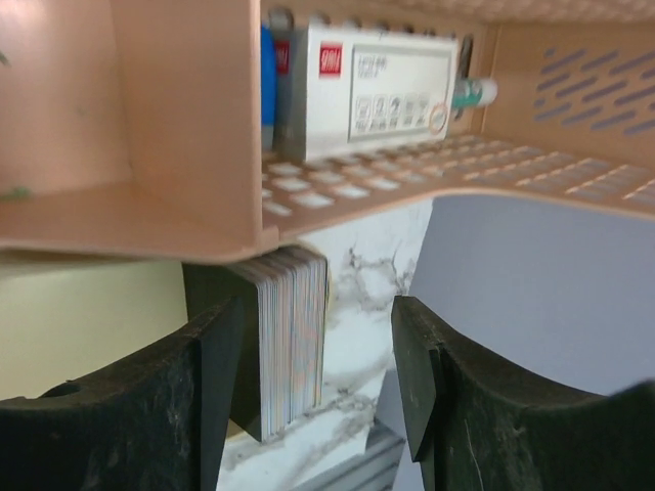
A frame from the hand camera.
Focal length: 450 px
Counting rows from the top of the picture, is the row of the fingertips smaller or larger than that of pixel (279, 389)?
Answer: Smaller.
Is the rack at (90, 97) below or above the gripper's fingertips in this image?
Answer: Above.
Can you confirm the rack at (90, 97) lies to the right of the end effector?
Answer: Nope.
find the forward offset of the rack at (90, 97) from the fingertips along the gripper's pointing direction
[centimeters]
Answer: 6.4 centimeters.
